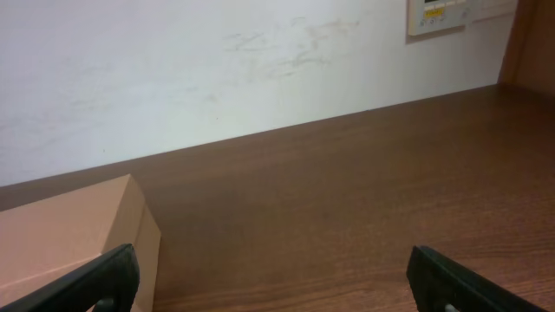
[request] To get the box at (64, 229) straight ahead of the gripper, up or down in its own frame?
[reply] Down
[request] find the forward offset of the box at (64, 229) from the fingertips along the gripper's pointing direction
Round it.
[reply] About 5 in
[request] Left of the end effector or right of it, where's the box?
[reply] Left
